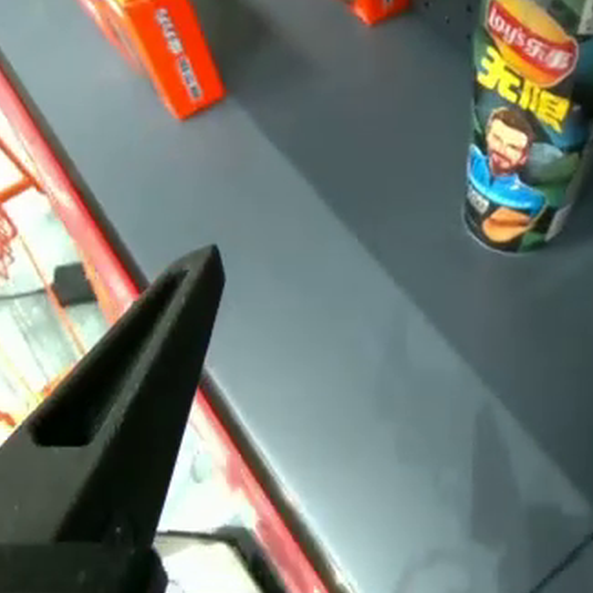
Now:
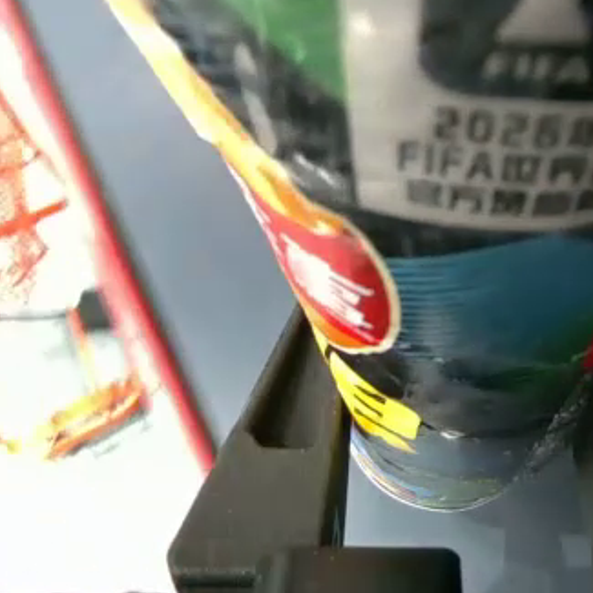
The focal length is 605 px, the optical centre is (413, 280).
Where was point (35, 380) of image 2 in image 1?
[23, 356]
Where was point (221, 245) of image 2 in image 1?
[178, 205]
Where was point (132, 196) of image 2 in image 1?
[93, 169]
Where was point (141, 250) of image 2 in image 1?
[108, 217]
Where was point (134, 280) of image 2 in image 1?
[106, 242]
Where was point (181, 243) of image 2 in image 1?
[143, 207]
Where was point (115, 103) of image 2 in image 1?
[65, 84]
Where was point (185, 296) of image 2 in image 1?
[152, 252]
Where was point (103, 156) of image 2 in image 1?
[61, 135]
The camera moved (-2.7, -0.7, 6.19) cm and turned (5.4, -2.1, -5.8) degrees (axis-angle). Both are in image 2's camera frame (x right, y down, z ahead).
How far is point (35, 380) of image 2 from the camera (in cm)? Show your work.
In image 1: (23, 356)
Lens distortion: small
Without the rotation = (23, 356) rotated by (-5.4, 2.1, 5.8) degrees = (40, 374)
Disparity in y = 374 - 380 = -6 px, too small to triangulate
Depth by eye ~ 130.5 cm
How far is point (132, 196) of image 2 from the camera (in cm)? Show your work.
In image 1: (93, 169)
Lens distortion: small
Without the rotation = (93, 169) rotated by (-5.4, 2.1, 5.8) degrees = (135, 199)
Disparity in x = 135 - 132 = 3 px, too small to triangulate
Depth by eye ~ 38.3 cm
